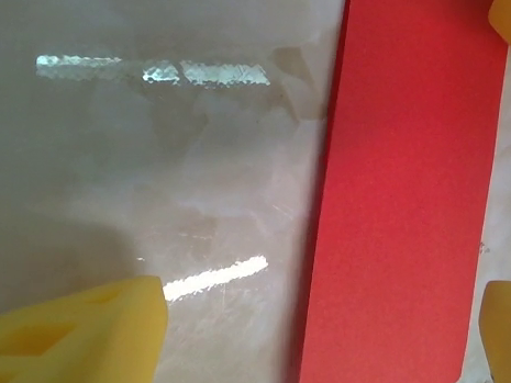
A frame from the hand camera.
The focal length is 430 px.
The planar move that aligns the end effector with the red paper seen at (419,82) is 0.032 meters right and 0.025 meters up.
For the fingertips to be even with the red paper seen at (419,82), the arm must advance 0.073 meters.
